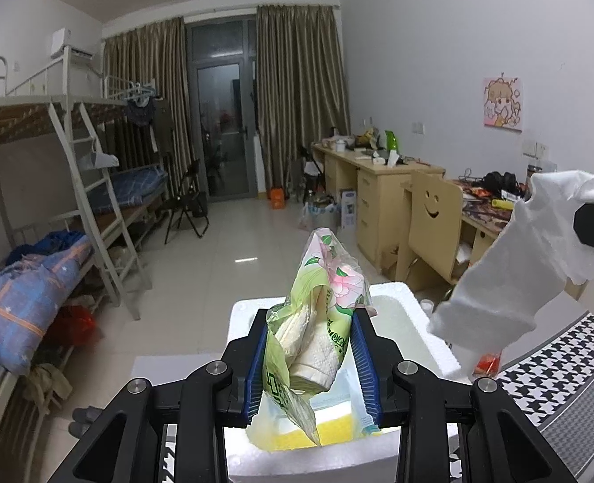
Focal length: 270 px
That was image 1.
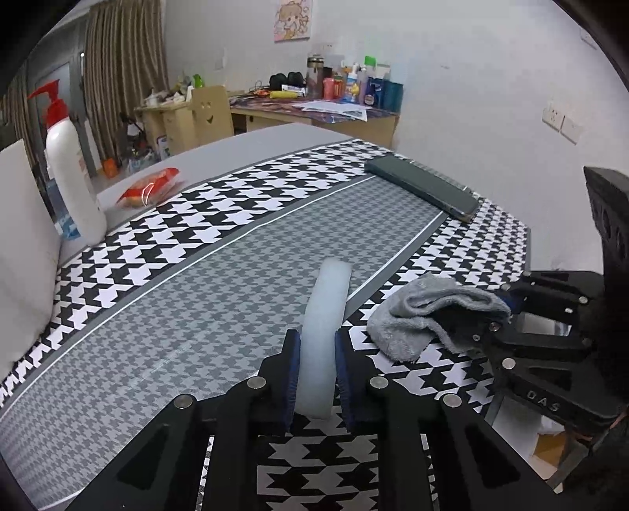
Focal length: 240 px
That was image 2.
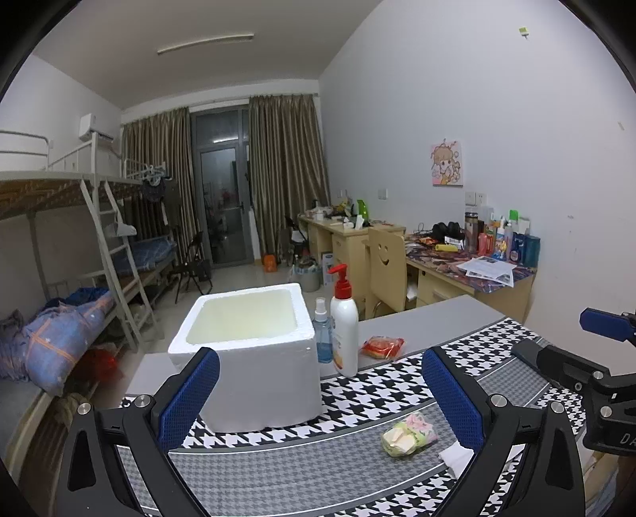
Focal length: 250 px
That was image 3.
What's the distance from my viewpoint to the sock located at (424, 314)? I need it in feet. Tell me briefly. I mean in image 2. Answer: 0.4 ft from the camera.
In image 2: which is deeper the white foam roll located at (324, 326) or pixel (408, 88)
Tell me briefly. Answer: Pixel (408, 88) is farther.
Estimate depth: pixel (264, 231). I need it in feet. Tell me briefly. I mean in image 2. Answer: Depth: 0.7 ft.
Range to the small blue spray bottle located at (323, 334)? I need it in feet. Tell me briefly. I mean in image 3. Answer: Depth: 1.4 ft.
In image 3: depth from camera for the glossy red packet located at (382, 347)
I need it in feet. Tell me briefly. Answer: Its depth is about 1.5 ft.
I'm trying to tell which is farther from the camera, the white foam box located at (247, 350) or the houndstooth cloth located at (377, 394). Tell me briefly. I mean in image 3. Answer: The houndstooth cloth is the more distant one.
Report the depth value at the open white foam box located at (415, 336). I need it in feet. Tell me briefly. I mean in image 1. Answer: Somewhere near 0.7 ft.
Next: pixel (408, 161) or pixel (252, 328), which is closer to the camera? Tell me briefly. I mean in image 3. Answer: Pixel (252, 328), I think.
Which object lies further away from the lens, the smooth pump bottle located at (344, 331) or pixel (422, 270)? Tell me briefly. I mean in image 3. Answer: Pixel (422, 270), by depth.
